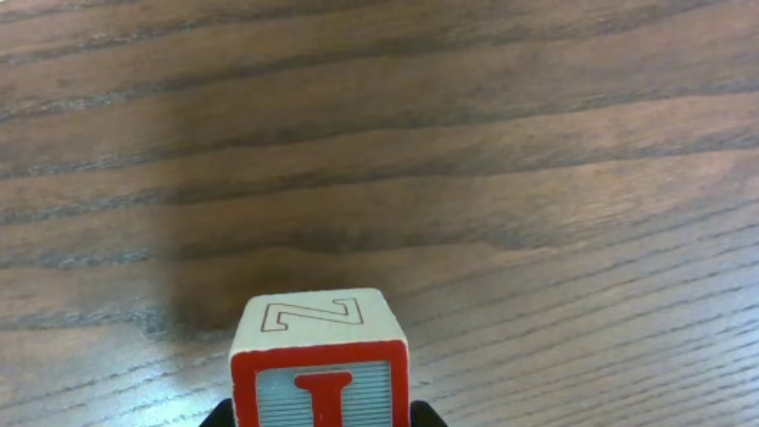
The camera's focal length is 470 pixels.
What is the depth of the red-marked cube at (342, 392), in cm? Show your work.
Real size ≈ 3.0 cm
Edges: (235, 401), (407, 387)
Size in the image = √((407 - 235)² + (401 - 387)²) = 173 px
Distance = focal length × real size / size in the image = 470 × 3.0 / 173 = 8.2 cm
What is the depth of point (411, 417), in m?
0.084
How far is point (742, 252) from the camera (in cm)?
13.1
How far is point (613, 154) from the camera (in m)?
0.123
